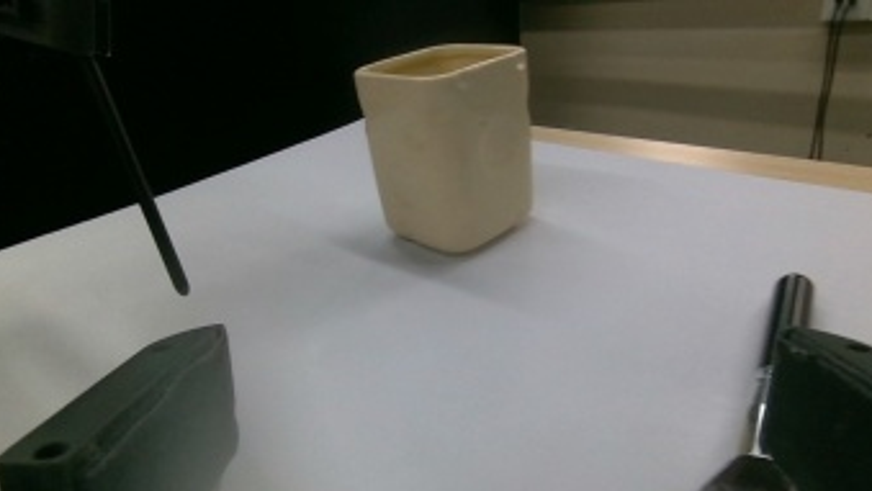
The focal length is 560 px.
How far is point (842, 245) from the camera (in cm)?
30.0
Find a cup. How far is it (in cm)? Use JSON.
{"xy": [441, 96], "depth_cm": 29.0}
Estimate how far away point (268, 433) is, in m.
0.240
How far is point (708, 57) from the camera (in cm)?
132.2
